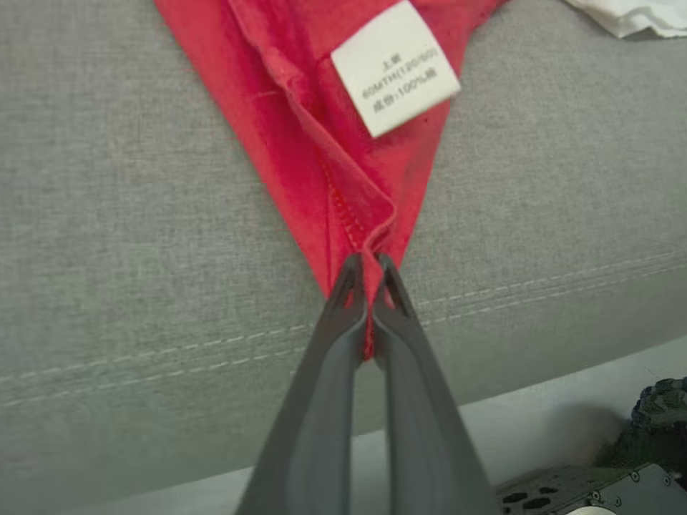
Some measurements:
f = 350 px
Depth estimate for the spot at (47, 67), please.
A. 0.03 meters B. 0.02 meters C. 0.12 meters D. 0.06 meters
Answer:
C
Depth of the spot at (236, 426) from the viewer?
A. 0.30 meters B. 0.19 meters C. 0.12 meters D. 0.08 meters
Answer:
C
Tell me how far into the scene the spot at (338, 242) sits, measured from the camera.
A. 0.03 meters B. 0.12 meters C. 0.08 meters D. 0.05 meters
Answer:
B
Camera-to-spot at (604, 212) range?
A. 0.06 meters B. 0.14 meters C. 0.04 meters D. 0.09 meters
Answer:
B
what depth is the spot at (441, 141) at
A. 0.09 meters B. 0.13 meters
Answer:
B
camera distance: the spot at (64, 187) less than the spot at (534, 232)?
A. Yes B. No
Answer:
A
